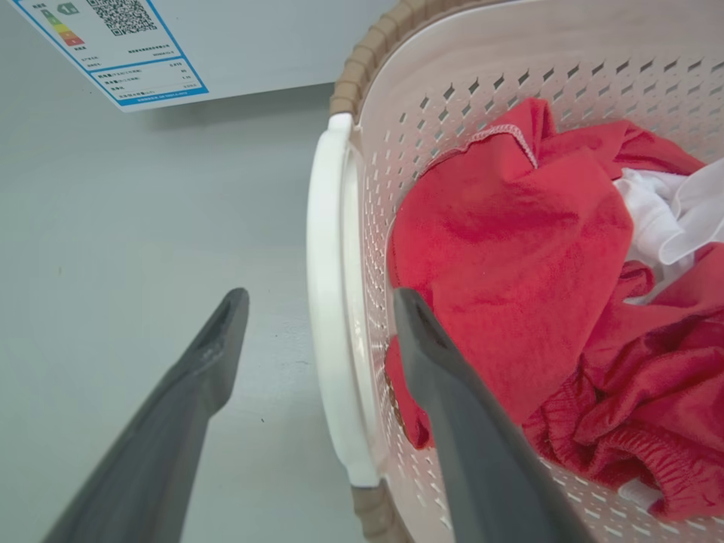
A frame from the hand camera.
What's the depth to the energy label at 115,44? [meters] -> The camera is 0.223 meters from the energy label at 115,44.
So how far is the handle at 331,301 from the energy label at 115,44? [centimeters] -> 24.7 centimeters or so.
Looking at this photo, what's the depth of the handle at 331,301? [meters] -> About 0.105 meters from the camera.
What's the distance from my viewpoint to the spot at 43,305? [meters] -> 0.280 meters.
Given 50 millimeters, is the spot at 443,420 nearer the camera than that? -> nope
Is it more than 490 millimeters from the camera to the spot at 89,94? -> nope
